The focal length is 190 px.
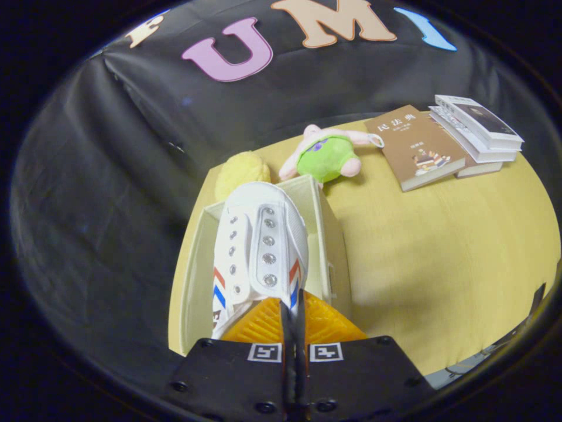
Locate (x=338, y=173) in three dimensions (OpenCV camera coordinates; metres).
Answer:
(0.118, -0.089, 0.379)

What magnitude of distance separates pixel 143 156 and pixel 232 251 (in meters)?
0.782

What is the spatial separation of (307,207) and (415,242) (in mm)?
212

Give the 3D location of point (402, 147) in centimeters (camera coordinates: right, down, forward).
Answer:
(26.7, -16.6, 34.7)

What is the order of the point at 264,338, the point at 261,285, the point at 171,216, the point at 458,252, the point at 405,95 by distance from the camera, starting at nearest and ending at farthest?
the point at 264,338
the point at 261,285
the point at 458,252
the point at 405,95
the point at 171,216

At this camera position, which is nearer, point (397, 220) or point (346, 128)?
point (397, 220)

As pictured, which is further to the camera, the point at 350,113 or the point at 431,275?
the point at 350,113

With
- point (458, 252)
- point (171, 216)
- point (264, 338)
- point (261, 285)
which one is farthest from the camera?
point (171, 216)

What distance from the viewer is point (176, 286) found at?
51.0 cm

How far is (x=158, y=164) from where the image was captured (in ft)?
2.256

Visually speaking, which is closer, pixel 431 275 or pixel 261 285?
pixel 261 285

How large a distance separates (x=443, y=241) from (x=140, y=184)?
37.35 inches

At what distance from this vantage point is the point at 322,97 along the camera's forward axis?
1.895 ft

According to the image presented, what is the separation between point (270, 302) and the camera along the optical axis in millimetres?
117

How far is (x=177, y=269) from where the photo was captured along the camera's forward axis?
0.547 metres

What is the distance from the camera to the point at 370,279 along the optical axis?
0.285 m

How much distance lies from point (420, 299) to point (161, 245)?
0.834 meters

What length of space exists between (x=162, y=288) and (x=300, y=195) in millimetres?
698

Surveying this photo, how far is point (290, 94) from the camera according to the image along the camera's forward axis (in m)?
0.582

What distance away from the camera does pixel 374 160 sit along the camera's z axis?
41.2 cm

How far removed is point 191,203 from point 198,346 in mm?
867

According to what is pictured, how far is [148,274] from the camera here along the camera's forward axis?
56.2 cm

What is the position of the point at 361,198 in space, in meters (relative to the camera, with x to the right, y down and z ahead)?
(0.168, -0.030, 0.378)
